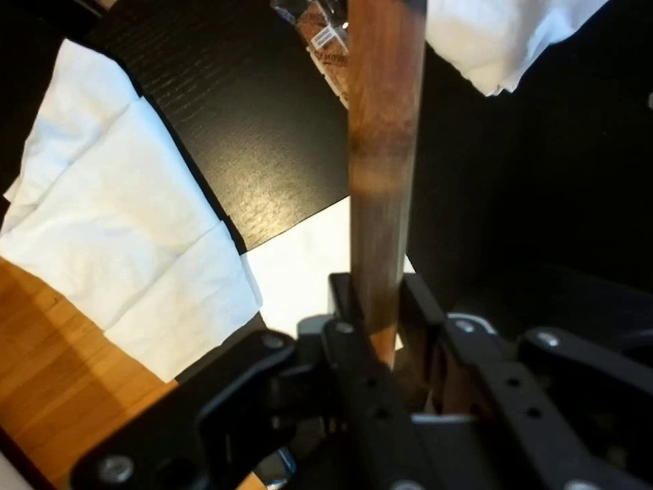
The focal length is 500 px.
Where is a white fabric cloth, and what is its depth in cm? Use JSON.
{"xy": [113, 230], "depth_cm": 52.6}
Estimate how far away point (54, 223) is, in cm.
53.0
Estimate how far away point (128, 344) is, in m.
0.552
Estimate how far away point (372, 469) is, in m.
0.074
